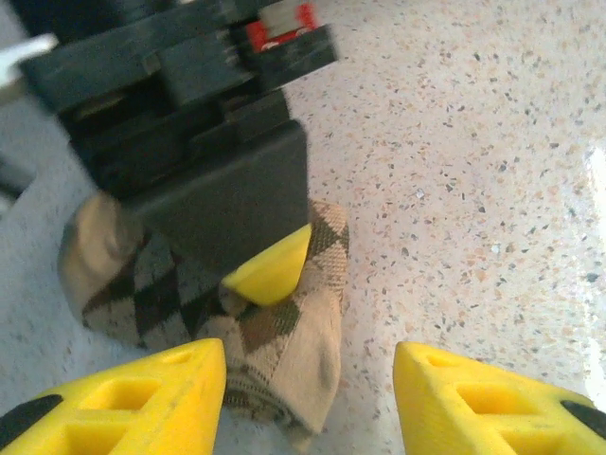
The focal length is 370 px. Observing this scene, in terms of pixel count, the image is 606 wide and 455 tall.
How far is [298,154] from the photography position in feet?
0.380

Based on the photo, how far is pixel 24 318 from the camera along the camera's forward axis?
0.712 ft

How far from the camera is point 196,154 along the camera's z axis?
0.345 ft

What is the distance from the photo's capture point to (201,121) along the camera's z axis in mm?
105

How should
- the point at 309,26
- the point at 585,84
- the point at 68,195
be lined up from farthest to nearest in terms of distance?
the point at 68,195 → the point at 585,84 → the point at 309,26

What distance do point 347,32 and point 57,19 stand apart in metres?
0.181

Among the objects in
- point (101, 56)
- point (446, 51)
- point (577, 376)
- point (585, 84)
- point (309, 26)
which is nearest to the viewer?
point (101, 56)

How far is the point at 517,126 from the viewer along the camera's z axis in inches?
6.96

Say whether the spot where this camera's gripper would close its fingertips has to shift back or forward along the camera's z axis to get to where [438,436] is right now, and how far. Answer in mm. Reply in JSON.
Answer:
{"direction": "back", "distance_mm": 29}

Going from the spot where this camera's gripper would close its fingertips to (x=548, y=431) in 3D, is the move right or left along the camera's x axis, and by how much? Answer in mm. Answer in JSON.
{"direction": "right", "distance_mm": 37}

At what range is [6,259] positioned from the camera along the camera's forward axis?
0.239 metres

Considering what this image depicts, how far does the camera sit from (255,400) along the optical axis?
124 mm

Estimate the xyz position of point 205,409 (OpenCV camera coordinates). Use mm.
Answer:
(-21, 40, 80)

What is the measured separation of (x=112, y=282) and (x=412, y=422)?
163 millimetres

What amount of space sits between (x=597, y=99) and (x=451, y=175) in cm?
7.6

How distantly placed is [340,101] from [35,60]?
0.168m

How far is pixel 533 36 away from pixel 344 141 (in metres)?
0.113

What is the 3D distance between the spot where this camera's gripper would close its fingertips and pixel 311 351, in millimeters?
40

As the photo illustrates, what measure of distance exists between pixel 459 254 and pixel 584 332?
5.3 centimetres

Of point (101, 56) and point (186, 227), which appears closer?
point (101, 56)

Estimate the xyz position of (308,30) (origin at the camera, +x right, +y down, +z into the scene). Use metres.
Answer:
(0.001, -0.048, 0.090)

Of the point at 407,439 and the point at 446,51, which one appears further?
the point at 446,51

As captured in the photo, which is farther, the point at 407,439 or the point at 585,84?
the point at 585,84

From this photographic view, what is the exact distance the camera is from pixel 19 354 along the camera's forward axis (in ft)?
0.685

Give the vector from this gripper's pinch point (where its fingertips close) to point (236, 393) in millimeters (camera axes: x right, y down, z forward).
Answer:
(-24, 22, 32)

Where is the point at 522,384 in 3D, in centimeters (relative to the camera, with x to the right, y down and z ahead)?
(4.1, 2.9, 6.8)

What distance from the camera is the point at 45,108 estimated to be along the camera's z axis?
0.065m
